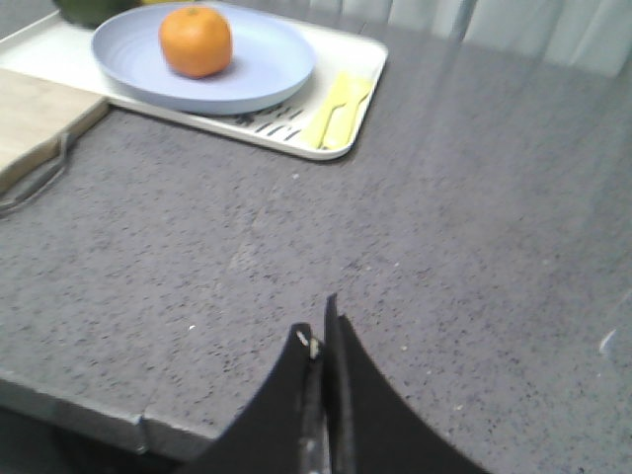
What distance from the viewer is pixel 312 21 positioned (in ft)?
2.290

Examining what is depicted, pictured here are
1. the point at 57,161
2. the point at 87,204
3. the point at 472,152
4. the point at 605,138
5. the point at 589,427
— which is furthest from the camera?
the point at 605,138

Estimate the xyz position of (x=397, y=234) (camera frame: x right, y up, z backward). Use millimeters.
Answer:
(67, -7, -382)

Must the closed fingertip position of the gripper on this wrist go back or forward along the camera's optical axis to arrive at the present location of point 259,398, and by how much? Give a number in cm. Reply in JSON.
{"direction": "back", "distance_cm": 3.6}

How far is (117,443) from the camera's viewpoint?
27.3 centimetres

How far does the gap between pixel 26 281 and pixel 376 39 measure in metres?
0.544

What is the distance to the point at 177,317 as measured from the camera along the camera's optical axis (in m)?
0.299

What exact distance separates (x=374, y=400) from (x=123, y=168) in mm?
366

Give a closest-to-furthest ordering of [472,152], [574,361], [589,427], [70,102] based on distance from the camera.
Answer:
[589,427], [574,361], [70,102], [472,152]

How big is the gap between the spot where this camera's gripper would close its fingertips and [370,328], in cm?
20.1

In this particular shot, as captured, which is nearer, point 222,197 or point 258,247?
point 258,247

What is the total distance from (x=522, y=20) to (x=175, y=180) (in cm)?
54.0

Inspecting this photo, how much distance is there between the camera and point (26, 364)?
10.46 inches

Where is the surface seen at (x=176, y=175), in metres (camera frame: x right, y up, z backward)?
(-0.112, 0.041, -0.399)

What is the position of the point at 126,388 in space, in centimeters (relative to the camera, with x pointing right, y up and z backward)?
(-10.0, -8.8, -26.3)

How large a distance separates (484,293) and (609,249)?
0.450 ft

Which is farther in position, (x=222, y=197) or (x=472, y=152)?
(x=472, y=152)

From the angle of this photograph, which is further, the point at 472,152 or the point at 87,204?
the point at 472,152

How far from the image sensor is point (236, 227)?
0.362 meters

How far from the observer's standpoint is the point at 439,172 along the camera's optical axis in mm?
456

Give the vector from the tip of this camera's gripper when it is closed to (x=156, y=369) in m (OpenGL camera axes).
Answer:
(-0.090, -0.049, -0.156)

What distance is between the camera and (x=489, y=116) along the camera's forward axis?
0.551m

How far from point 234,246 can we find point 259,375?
0.103 m

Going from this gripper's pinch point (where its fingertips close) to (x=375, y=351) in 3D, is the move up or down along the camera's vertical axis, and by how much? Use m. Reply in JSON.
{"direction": "down", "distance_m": 0.045}

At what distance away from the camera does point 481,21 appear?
683 mm

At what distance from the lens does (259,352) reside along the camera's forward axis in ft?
0.947

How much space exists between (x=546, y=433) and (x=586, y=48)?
1.919 feet
